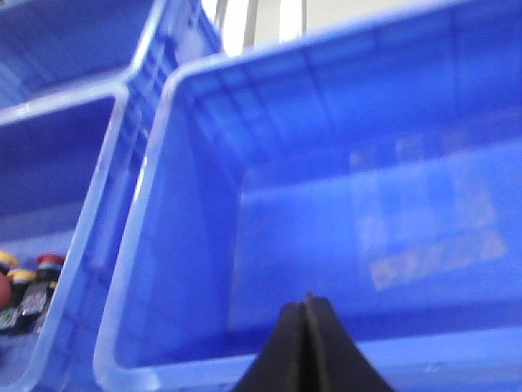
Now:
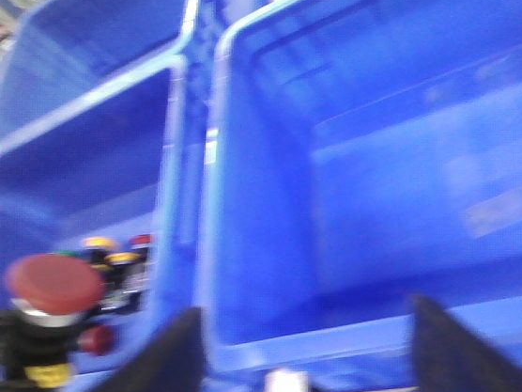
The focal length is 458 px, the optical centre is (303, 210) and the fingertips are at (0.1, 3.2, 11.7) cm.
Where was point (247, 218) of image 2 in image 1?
[165, 247]
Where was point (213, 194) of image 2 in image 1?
[135, 220]
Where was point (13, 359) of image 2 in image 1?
out of view
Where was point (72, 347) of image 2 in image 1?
out of view
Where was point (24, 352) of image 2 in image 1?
out of view
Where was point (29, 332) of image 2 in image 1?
out of view
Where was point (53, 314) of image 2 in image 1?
out of view
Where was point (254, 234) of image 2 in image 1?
[171, 264]
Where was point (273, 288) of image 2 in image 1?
[182, 319]
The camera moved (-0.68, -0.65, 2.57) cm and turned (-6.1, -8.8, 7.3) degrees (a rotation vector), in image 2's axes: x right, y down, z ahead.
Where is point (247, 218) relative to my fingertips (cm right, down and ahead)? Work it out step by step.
Same point in image 1: (165, 247)
Lens distortion: small
Corrected for the turn = (165, 247) rotated by (6.1, 8.8, -7.3) degrees = (242, 210)
Parallax in y = 210 - 218 = -8 px, too small to triangulate
Depth: about 37.3 cm
Right of the camera = (x - centre x) * depth / focal length = (247 - 303) * 37.3 / 458 = -4.6 cm
Down from the camera = (y - centre y) * depth / focal length = (218 - 210) * 37.3 / 458 = 0.7 cm
From the fingertips = (right, down, depth) - fingertips = (-4.6, 0.7, 37.3) - (0.1, 3.2, 11.7) = (-4.7, -2.5, 25.6) cm
If I closed now, would that point be between the fingertips? no
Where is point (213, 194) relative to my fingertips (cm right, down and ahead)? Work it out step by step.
Same point in image 1: (135, 220)
Lens distortion: small
Corrected for the turn = (135, 220) rotated by (6.1, 8.8, -7.3) degrees = (210, 188)
Parallax in y = 188 - 194 = -6 px, too small to triangulate
Depth: about 35.5 cm
Right of the camera = (x - centre x) * depth / focal length = (213 - 303) * 35.5 / 458 = -7.0 cm
Down from the camera = (y - centre y) * depth / focal length = (194 - 210) * 35.5 / 458 = -1.2 cm
From the fingertips = (right, down, depth) - fingertips = (-7.0, -1.2, 35.5) - (0.1, 3.2, 11.7) = (-7.1, -4.4, 23.8) cm
If I closed now, would that point be between the fingertips? no
